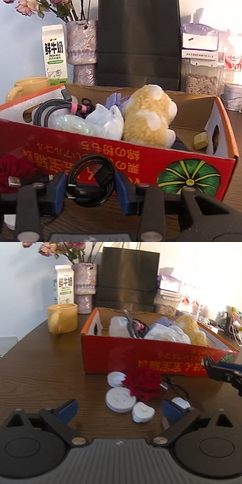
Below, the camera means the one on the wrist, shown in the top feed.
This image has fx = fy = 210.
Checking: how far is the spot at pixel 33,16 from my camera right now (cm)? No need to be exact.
80 centimetres

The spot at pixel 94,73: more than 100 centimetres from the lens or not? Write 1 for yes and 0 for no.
0

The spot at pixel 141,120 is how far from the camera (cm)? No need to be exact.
23 centimetres

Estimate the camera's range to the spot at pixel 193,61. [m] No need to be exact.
0.53 metres

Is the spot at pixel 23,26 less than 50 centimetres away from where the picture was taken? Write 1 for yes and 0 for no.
0

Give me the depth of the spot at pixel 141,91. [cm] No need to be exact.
27 centimetres

